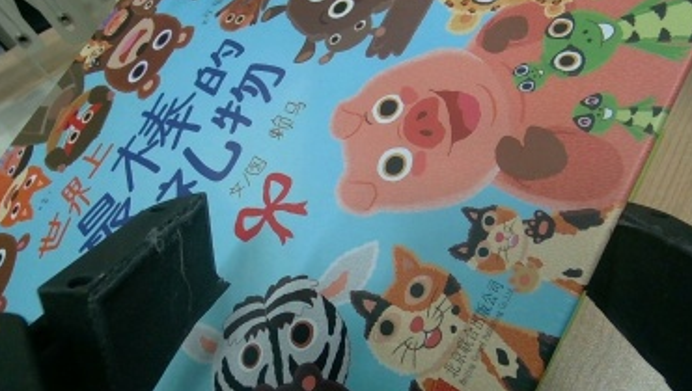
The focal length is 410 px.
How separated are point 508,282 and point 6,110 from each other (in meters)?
0.43

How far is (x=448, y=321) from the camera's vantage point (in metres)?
0.08

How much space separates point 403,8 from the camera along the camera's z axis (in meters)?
0.12

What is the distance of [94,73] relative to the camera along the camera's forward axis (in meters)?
0.21

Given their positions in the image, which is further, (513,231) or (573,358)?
(573,358)

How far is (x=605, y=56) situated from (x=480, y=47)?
0.03 m

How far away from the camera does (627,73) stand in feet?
0.25

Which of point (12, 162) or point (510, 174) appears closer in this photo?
point (510, 174)

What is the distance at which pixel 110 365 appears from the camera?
0.213 ft

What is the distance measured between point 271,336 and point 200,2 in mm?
158

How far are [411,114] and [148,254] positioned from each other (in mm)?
64

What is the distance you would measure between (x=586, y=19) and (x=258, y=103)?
9.4cm

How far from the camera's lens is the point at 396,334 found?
0.290 feet

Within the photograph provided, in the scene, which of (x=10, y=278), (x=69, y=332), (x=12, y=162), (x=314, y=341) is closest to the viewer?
(x=69, y=332)

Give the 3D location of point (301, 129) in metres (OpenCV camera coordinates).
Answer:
(-0.012, -0.019, 0.115)

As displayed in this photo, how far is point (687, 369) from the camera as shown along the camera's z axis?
0.07m

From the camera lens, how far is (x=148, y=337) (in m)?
0.07

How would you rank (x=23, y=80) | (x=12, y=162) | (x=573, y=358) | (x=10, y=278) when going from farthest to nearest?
(x=23, y=80) > (x=12, y=162) > (x=10, y=278) > (x=573, y=358)

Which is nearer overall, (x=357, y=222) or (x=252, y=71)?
(x=357, y=222)

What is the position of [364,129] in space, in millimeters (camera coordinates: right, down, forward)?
(5, -17, 102)

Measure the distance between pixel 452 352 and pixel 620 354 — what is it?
0.09 m

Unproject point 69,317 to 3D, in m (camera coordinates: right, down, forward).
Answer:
(-0.041, 0.018, 0.062)

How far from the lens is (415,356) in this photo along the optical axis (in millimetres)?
84
